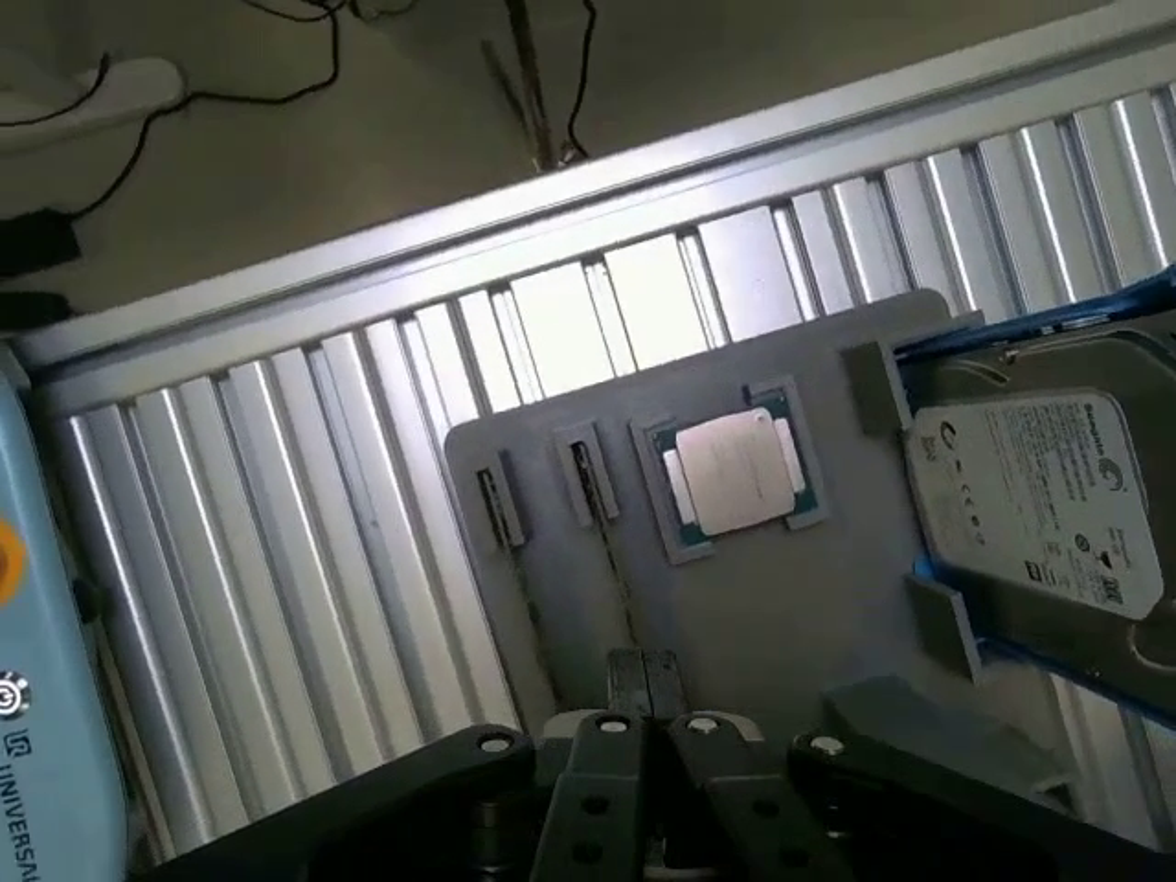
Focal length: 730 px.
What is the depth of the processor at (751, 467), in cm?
27.5
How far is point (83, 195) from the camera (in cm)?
116.1
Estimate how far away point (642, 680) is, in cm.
13.3
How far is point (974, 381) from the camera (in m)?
0.217
